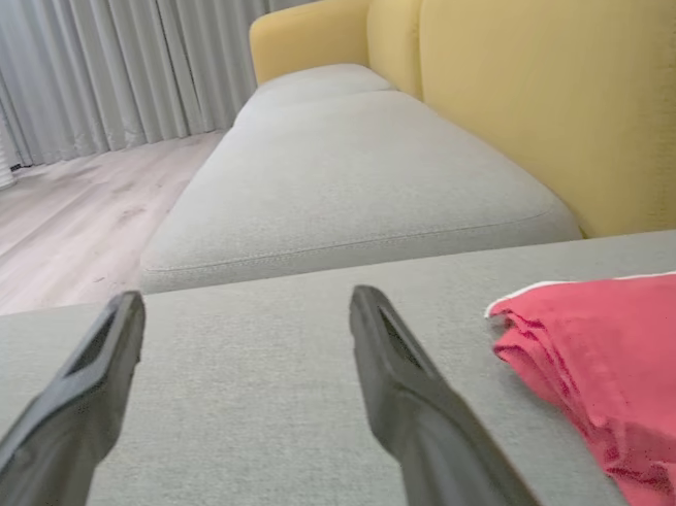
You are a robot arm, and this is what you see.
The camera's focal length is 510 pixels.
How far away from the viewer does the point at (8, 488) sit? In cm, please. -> Roughly 5.7 cm from the viewpoint.
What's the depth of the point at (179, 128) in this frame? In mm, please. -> 3649 mm.
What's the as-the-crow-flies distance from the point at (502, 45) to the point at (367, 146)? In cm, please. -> About 26.0 cm, straight-line.
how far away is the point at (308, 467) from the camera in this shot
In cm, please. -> I'd estimate 24.0 cm.
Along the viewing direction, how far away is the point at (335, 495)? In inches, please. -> Somewhere near 8.9 in.
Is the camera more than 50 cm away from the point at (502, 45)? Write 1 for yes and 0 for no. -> 1
